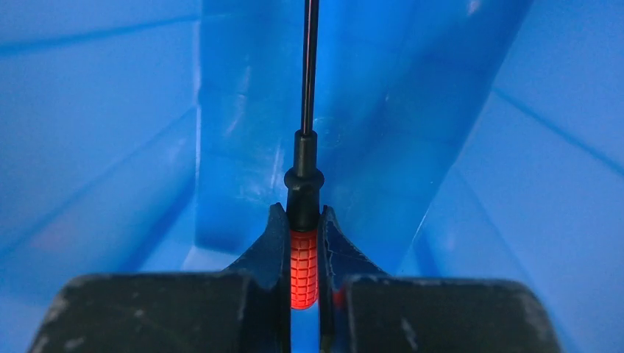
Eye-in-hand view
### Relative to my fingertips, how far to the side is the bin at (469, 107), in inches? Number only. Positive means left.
-3.0

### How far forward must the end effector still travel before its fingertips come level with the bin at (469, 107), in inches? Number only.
1.5

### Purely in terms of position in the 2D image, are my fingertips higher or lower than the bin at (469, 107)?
lower

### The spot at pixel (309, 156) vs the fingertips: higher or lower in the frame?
higher

